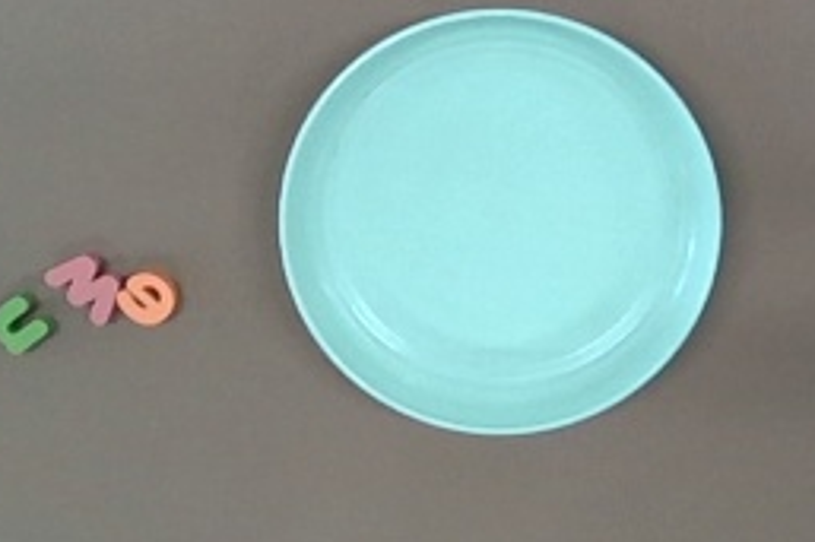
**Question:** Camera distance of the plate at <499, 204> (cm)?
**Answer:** Its depth is about 56.9 centimetres.

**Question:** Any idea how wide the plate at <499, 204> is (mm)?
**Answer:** Maybe 199 millimetres.

